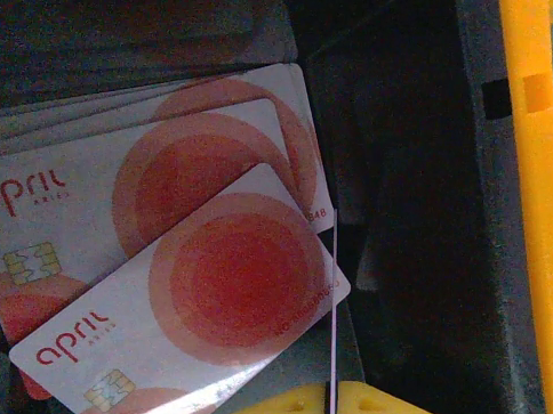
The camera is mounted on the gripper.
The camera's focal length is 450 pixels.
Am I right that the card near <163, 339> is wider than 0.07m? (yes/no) no
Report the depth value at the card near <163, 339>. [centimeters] 12.9cm
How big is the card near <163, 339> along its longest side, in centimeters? 8.5cm
